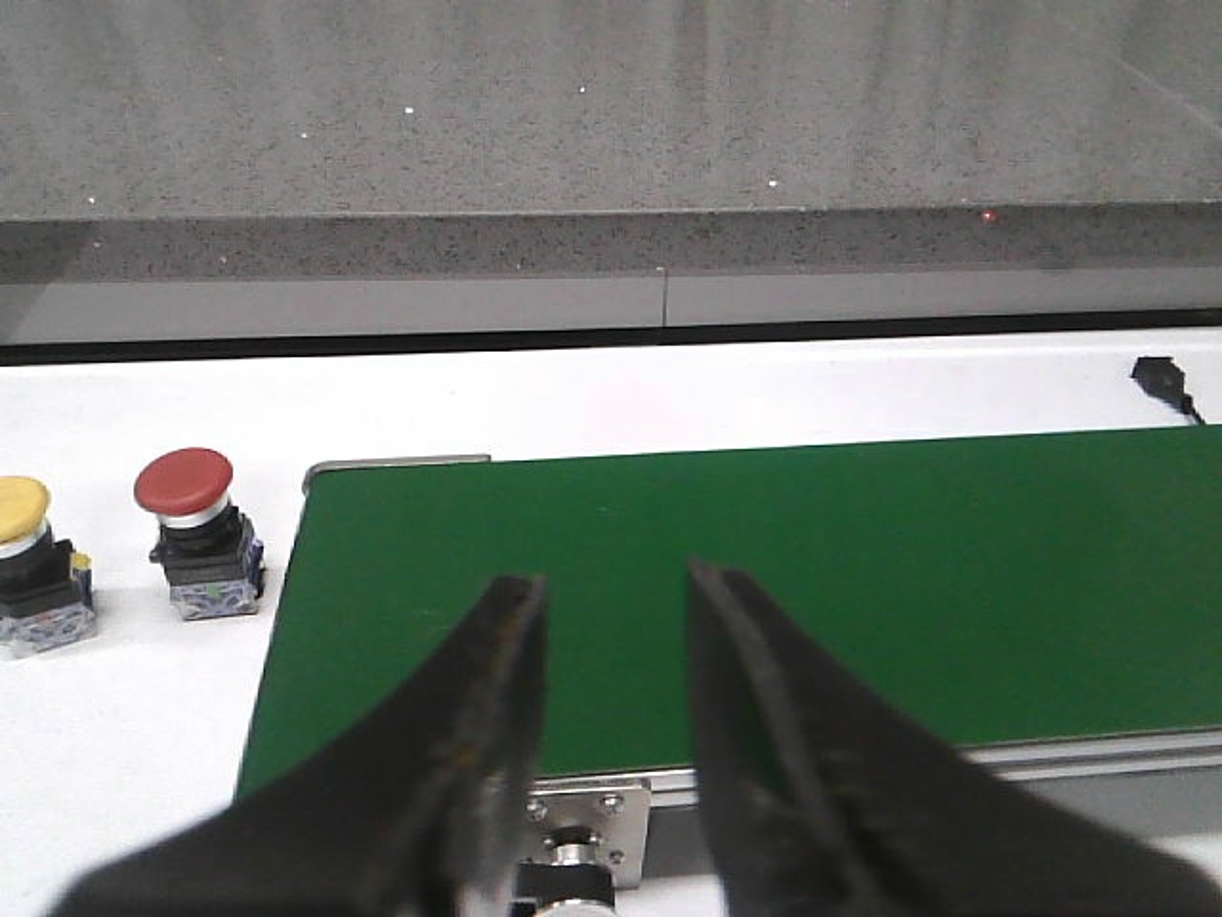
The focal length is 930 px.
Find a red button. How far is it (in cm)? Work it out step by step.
Position in the image: (180, 482)
Edges: (136, 481), (230, 481)
Size in pixels = 230 - 136 = 94 px
Real size ≈ 3.8 cm
Depth = focal length × real size / size in pixels = 930 × 3.8 / 94 = 37.6 cm
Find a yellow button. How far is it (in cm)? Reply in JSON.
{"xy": [23, 495], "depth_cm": 38.4}
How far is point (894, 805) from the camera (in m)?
0.068
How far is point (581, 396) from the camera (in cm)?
55.7
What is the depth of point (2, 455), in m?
0.511
